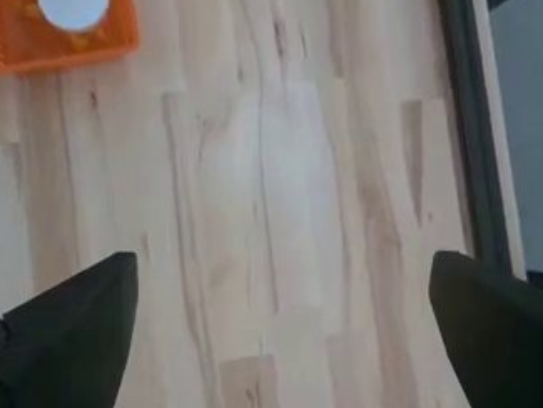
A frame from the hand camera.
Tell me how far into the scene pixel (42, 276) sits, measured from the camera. 39.9 cm
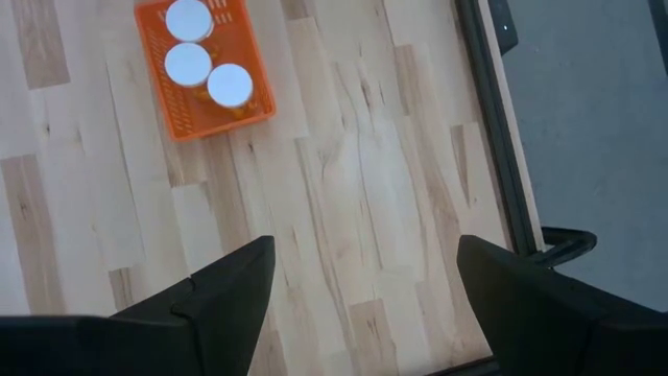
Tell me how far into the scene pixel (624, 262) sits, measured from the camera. 134.3 cm
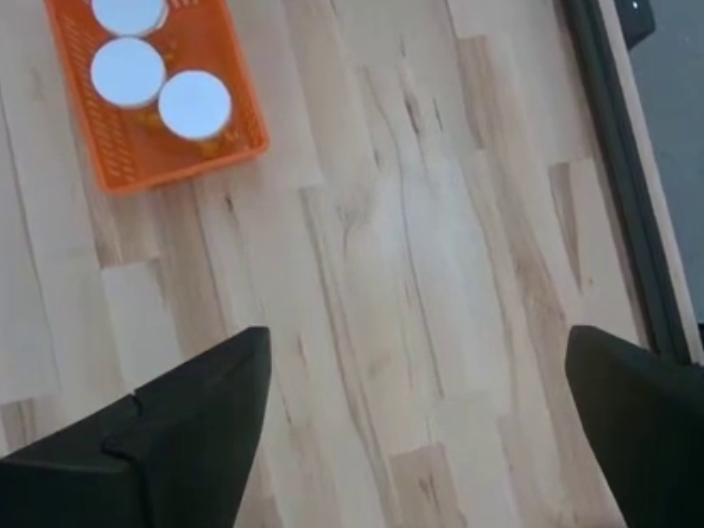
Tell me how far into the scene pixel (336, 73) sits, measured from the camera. 42.8 cm
